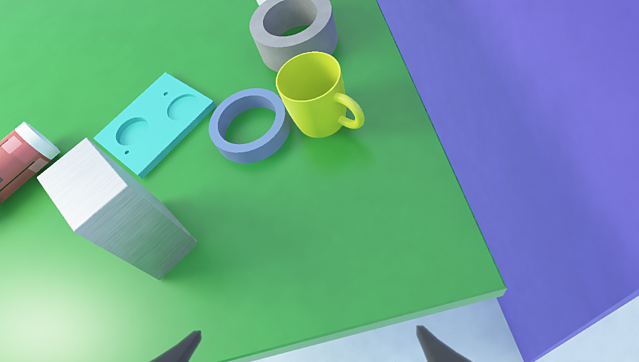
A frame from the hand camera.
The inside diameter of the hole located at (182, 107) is 4.6 centimeters.
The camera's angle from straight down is 33°.
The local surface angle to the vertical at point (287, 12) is 0°.
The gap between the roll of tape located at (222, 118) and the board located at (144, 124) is 2.7 centimeters.
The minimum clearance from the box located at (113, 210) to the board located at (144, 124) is 5.0 centimeters.
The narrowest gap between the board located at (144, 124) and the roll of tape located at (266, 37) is 9.1 centimeters.
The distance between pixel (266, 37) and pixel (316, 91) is 10.3 centimeters.
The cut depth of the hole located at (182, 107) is 0.5 centimeters.
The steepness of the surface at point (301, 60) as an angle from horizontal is 89°.
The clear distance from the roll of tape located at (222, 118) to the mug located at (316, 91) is 0.6 centimeters.
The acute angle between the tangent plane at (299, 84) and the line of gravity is 4°.
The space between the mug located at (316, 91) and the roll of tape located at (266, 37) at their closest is 5.1 centimeters.
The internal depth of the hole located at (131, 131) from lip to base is 0.9 centimeters.
